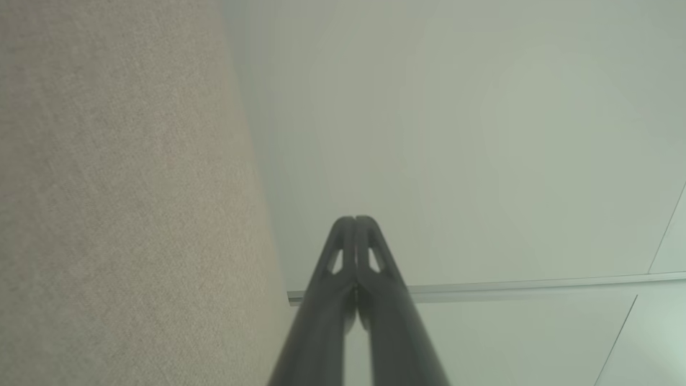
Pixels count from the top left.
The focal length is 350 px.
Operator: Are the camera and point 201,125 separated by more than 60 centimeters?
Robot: no
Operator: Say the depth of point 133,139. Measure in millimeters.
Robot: 202 millimeters
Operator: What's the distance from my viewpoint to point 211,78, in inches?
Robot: 12 inches
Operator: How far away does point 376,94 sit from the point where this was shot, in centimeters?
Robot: 63 centimeters
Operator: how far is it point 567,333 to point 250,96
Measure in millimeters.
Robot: 905 millimeters
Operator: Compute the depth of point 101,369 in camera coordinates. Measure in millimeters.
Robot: 177 millimeters
